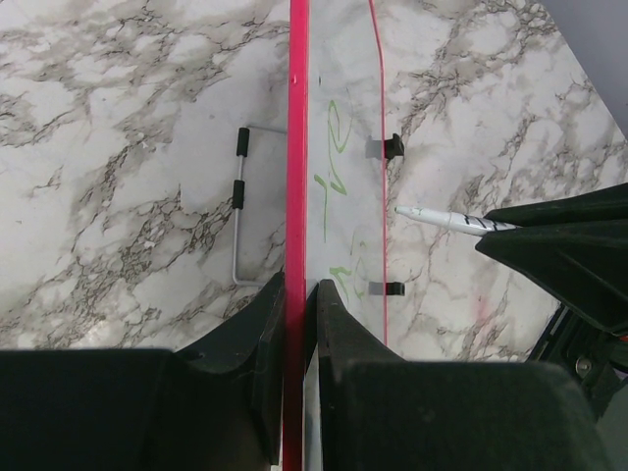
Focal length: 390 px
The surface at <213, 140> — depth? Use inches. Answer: 13.9 inches
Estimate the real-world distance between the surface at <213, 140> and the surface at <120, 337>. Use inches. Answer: 7.4 inches
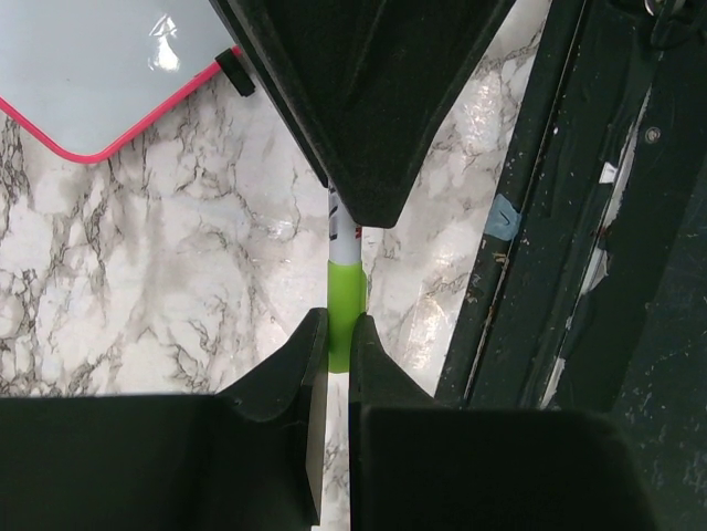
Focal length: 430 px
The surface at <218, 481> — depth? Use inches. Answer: 1.8 inches
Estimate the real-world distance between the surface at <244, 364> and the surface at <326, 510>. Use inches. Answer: 6.2 inches
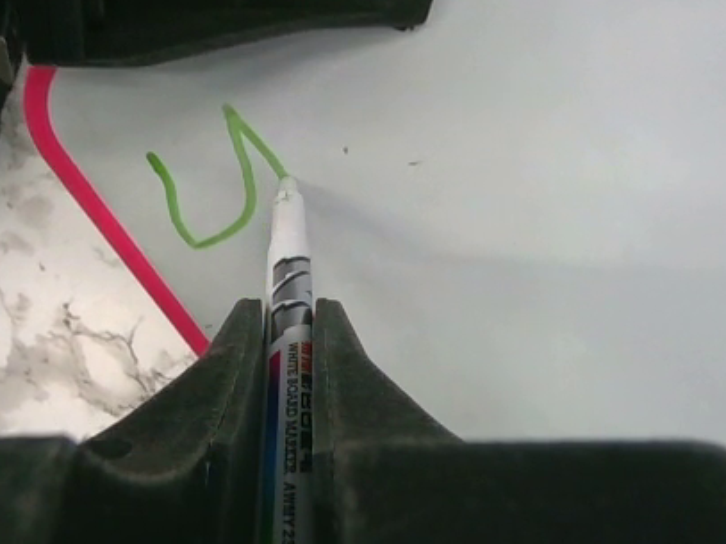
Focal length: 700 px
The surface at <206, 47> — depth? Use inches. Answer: 5.4 inches
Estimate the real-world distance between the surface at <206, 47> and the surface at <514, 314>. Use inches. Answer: 5.0 inches
